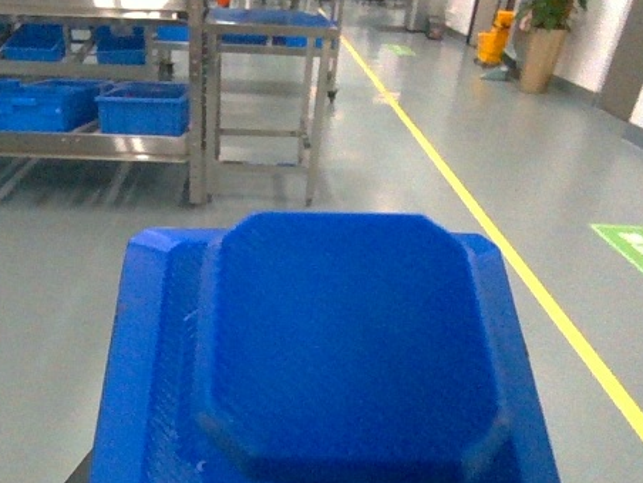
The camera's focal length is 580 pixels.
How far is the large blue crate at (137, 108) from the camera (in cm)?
231.4
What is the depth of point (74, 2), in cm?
205.7
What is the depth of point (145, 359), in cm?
6.6
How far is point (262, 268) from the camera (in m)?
0.06
